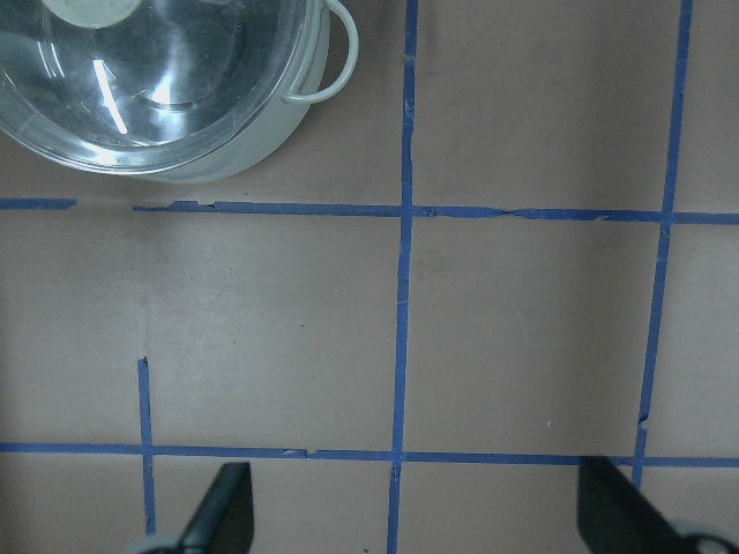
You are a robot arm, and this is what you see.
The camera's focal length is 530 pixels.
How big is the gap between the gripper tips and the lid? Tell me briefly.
Estimated at 0.384 metres.

